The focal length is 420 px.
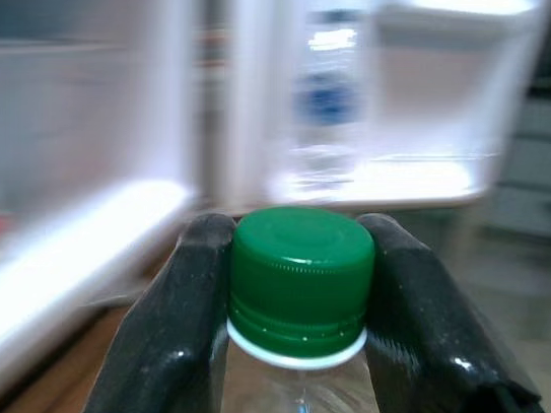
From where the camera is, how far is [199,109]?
1.680ft

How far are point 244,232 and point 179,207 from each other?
46.2 centimetres

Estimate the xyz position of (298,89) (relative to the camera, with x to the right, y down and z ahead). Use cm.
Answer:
(2.6, -13.3, 46.8)

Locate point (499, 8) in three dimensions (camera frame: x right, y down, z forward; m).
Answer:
(0.270, -0.238, 0.496)

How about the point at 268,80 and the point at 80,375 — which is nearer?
the point at 80,375

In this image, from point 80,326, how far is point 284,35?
1.203ft

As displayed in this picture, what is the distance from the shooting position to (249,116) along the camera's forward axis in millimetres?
495

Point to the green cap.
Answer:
(301, 279)

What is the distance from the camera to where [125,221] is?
1.565 feet

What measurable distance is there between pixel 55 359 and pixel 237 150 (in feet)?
0.99

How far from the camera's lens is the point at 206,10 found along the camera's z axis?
0.47 metres

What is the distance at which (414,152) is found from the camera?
0.58 meters

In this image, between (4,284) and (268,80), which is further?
(268,80)

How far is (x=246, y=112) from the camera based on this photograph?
0.50 meters

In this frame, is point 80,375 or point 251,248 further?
point 80,375

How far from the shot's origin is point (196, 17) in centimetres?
46.9

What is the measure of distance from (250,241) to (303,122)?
0.41 m

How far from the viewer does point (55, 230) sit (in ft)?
1.44
